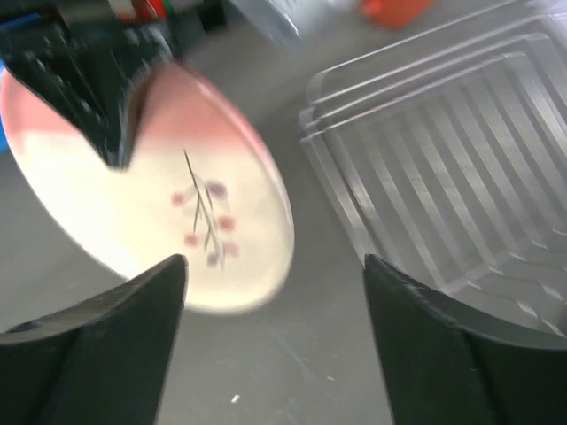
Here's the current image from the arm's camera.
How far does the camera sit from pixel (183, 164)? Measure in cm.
18.8 cm
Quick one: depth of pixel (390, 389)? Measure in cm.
11.5 cm
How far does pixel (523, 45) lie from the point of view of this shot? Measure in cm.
44.8 cm
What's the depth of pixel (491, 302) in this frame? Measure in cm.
37.4 cm
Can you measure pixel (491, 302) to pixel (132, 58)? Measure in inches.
15.8 in
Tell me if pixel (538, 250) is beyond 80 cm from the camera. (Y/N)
N
